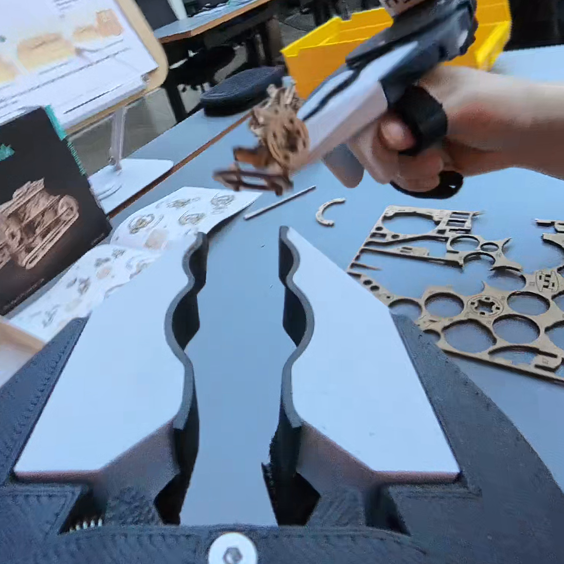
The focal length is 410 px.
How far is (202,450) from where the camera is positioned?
0.866ft

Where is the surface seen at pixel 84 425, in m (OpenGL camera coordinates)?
(-0.034, -0.024, -0.069)

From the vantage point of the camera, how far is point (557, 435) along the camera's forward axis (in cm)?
23.5

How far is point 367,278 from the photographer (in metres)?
0.355

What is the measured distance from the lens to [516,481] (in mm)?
66

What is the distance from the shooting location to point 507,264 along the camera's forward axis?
330 mm

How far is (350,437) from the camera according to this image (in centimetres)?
7.0

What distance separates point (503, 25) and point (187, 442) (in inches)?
31.57

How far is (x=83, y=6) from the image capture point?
0.523 metres

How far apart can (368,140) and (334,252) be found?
17.0cm

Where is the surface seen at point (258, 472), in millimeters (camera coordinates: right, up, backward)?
(-15, -112, -246)

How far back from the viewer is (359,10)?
4.982m

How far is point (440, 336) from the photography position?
29.5 cm

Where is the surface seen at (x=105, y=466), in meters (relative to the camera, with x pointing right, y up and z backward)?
(-0.028, -0.029, -0.063)

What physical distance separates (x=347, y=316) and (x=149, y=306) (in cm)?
4.6
